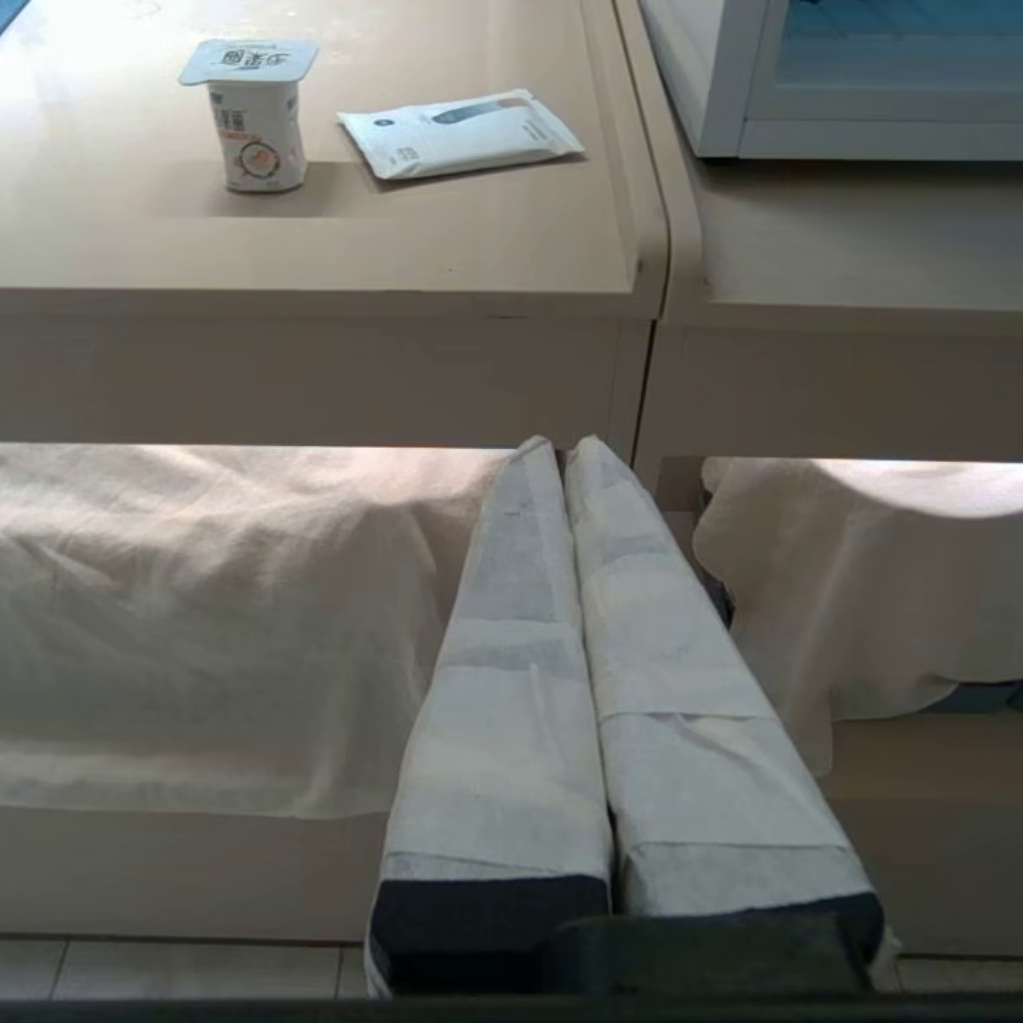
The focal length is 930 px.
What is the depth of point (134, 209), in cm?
48.5
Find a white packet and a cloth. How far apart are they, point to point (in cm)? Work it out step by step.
White packet: pixel (485, 132), depth ~ 53.5 cm
Cloth: pixel (67, 627), depth ~ 77.7 cm
Difference across the image ~ 47.1 cm
Depth difference = 77.7 - 53.5 = 24.2 cm
Straight-line distance = sqrt(difference across the image**2 + depth difference**2) = sqrt(47.1**2 + 24.2**2) = 53.0 cm
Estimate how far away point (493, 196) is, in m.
0.492
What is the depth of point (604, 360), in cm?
45.8
